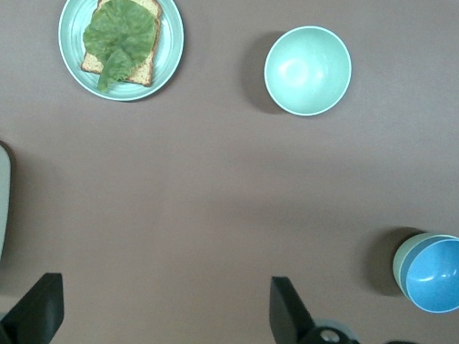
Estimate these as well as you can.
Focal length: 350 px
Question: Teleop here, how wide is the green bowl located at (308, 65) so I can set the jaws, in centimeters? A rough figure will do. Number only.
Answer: 13

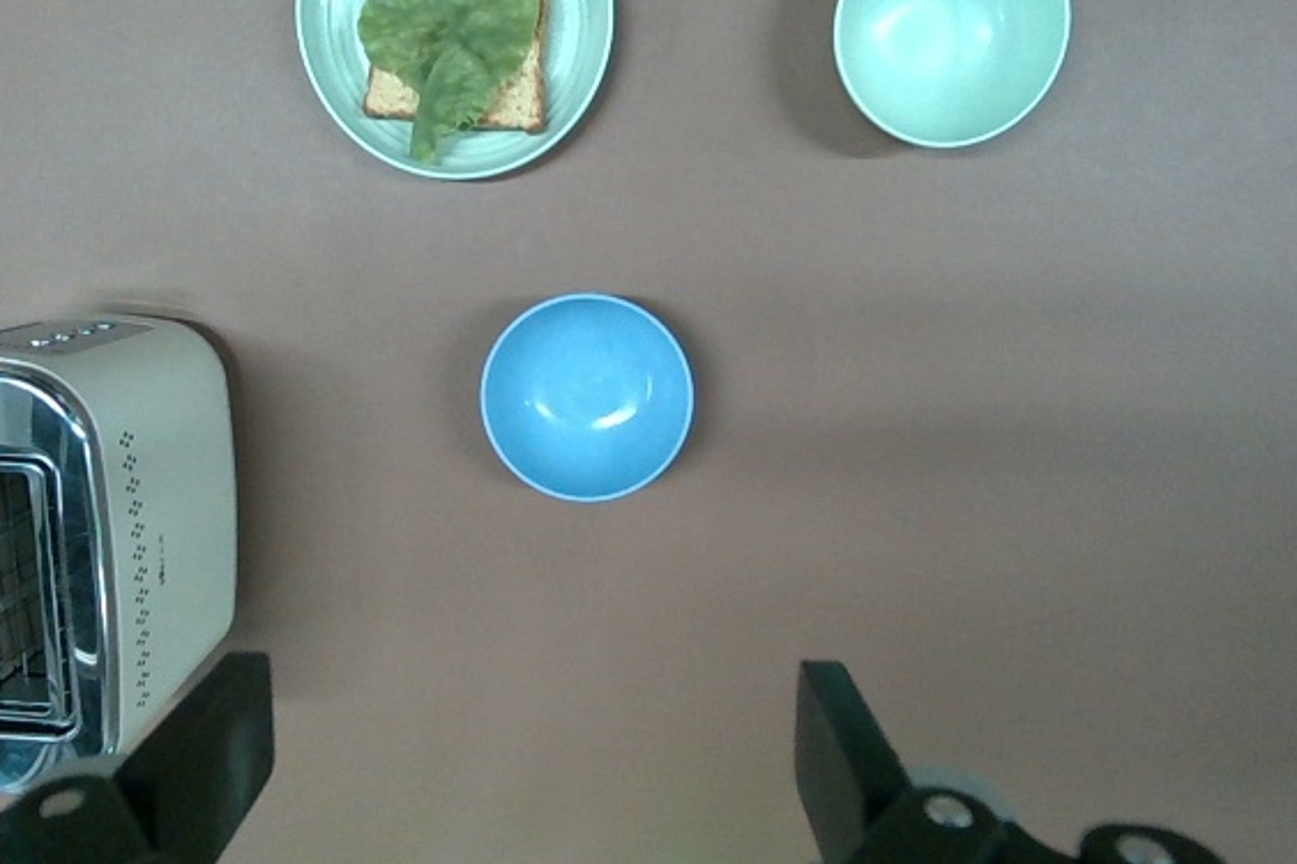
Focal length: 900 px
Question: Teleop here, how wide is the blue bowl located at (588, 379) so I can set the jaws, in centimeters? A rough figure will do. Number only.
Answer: 14

